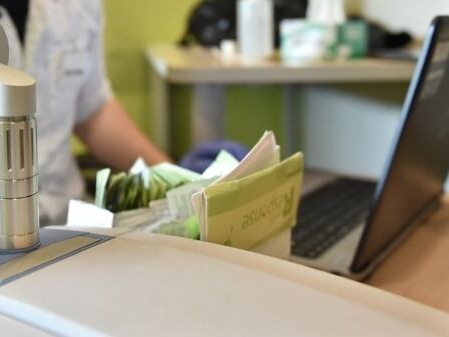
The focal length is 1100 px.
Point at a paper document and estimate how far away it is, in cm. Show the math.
Location: (251, 198)
Endpoints: (204, 240), (300, 153)
Span in pixels = √((300 - 204)² + (240 - 153)²) = 130 px
True span ≈ 9.8 cm
Depth = focal length · true span / span in pixels = 1100 · 9.8 / 130 = 82.9 cm
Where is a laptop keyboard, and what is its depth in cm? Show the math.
Location: (330, 215)
Endpoints: (291, 251), (368, 181)
Span in pixels = √((368 - 291)² + (251 - 181)²) = 104 px
True span ≈ 10.8 cm
Depth = focal length · true span / span in pixels = 1100 · 10.8 / 104 = 114.2 cm
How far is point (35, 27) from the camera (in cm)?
129.8
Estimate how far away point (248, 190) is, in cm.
81.8
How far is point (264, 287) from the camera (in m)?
0.708
